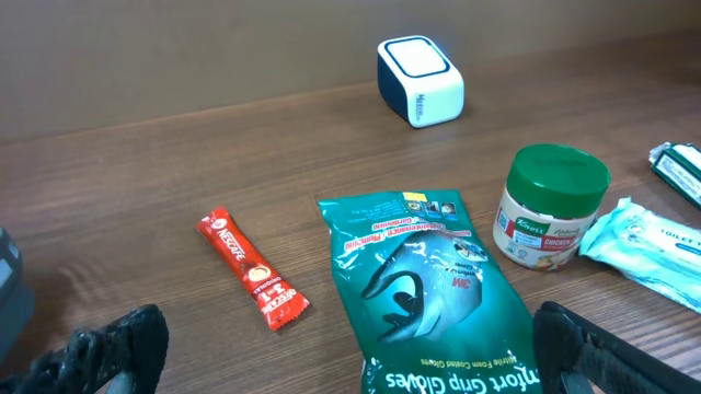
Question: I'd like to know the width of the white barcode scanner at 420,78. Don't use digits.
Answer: One hundred ten millimetres.

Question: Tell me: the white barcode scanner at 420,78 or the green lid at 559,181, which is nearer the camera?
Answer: The green lid.

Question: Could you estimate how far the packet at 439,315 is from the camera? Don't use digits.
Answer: Two hundred forty-four millimetres.

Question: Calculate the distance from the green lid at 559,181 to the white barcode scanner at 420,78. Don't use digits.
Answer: Two hundred sixty-four millimetres.

